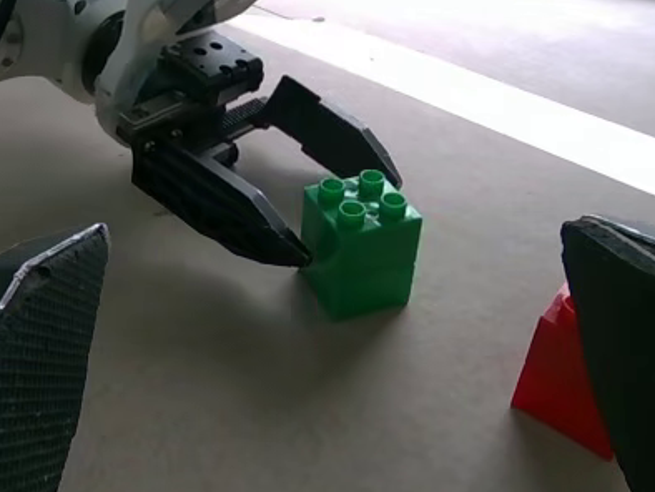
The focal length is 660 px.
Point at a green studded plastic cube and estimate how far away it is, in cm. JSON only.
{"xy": [359, 223], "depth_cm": 21.8}
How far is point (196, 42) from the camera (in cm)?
27.3
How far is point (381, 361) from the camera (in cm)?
21.6
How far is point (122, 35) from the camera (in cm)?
26.1
